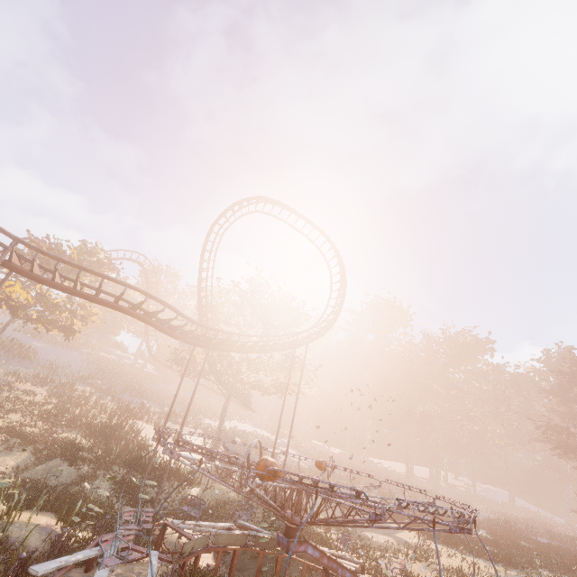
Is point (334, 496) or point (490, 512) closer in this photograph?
point (334, 496)

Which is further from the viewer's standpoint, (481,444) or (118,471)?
(481,444)

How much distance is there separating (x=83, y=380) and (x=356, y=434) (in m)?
57.7

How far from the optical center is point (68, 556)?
296 inches

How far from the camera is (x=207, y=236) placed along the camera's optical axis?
2552 cm

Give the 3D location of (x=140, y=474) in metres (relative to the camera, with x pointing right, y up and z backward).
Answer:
(-9.01, -11.31, -17.53)

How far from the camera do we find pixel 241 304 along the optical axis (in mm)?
33281

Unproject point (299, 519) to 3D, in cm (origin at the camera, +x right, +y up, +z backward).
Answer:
(34, -698, -871)

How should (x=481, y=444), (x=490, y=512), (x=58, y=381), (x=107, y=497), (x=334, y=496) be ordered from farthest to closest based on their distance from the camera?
(x=481, y=444) → (x=490, y=512) → (x=58, y=381) → (x=107, y=497) → (x=334, y=496)

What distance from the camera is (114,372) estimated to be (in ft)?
161

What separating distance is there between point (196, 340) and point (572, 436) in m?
55.5

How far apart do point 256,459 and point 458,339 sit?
55.7 metres

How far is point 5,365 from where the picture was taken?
32.2m

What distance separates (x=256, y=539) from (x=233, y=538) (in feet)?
3.41

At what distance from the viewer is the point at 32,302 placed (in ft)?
86.3

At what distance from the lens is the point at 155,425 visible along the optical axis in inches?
1237

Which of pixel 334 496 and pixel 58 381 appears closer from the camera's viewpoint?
pixel 334 496

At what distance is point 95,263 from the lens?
32.1 meters

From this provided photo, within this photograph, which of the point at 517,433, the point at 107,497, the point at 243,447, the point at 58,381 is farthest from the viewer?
the point at 517,433

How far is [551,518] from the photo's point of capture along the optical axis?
190 ft

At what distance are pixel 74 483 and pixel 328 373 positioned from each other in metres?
51.9

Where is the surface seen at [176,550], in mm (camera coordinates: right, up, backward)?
(-4590, -10709, -11797)

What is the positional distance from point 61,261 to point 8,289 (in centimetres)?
1798
